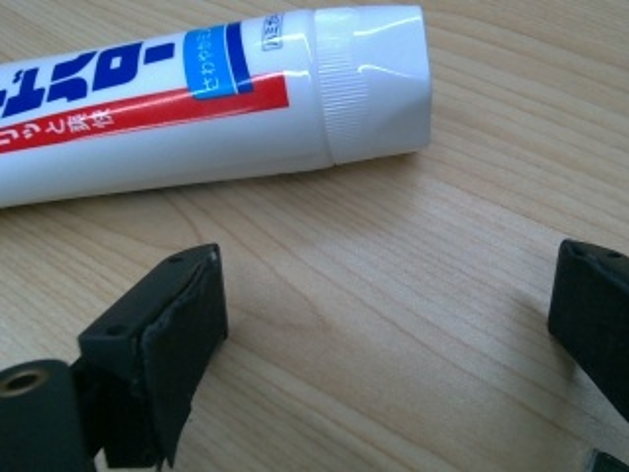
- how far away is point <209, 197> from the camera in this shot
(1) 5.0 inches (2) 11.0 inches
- 1
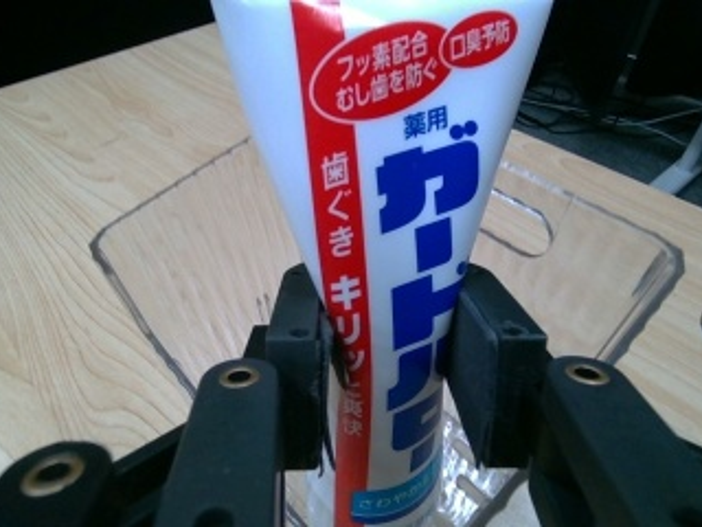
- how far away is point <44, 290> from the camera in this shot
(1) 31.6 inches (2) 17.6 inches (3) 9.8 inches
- 3
